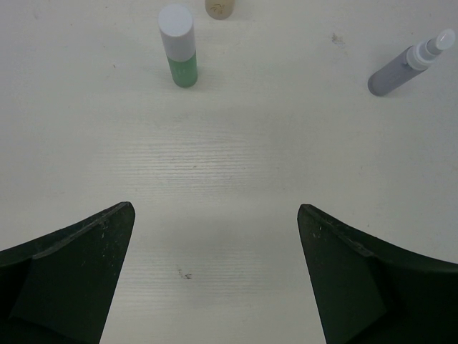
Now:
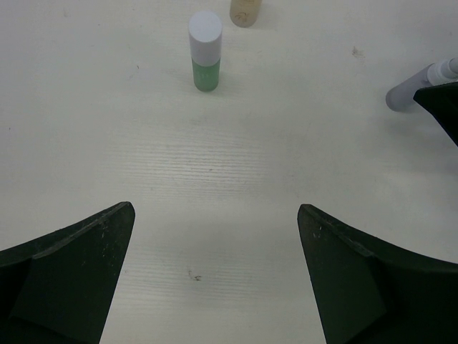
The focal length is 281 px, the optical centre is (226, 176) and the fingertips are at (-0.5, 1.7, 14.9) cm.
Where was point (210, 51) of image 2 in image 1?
[183, 45]
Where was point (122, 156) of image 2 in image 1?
[105, 158]
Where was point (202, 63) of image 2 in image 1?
[176, 58]
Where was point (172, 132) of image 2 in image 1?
[154, 131]
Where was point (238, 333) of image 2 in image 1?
[232, 329]
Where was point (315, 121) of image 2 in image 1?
[299, 111]
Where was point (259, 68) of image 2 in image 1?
[238, 60]
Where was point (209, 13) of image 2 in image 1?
[178, 6]
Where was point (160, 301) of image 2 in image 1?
[151, 301]
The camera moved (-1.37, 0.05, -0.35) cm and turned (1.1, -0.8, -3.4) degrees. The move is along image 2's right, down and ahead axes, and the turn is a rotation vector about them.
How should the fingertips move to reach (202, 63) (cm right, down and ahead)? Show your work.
Match in image 1: (176, 58)
Lens distortion: small
Corrected for the turn = (176, 58) rotated by (-1.1, 0.8, 3.4) degrees = (187, 62)
Parallax in x = 187 - 202 = -15 px
Pixels from centre = 187 - 226 = -39 px
Depth = (focal length · move right - pixels from centre · move ahead) / parallax = (281 · (-1.37) - (-39) · (-0.35)) / (-15) = (-384.97 - 13.65) / (-15) = -398.62 / (-15) = 26.6 cm
Right of the camera = (x - centre x) · depth / focal length = (202 - 226) · 26.6 / 281 = -2.3 cm
Down from the camera = (y - centre y) · depth / focal length = (63 - 176) · 26.6 / 281 = -10.7 cm
From the fingertips = (right, down, depth) - fingertips = (-2.3, -10.7, 26.6) - (-0.5, 1.7, 14.9) = (-1.8, -12.4, 11.7) cm
Would the fingertips close on that exact spot? no
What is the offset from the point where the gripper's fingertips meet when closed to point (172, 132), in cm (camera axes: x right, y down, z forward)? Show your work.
Match in image 1: (154, 131)
Lens distortion: small, but the parallax is too slight for a reliable depth
Depth by eye ≈ 34.3 cm
Right of the camera = (x - centre x) · depth / focal length = (172 - 226) · 34.3 / 281 = -6.6 cm
Down from the camera = (y - centre y) · depth / focal length = (132 - 176) · 34.3 / 281 = -5.4 cm
From the fingertips = (right, down, depth) - fingertips = (-6.6, -5.4, 34.3) - (-0.5, 1.7, 14.9) = (-6.1, -7.1, 19.4) cm
Would the fingertips close on that exact spot? no
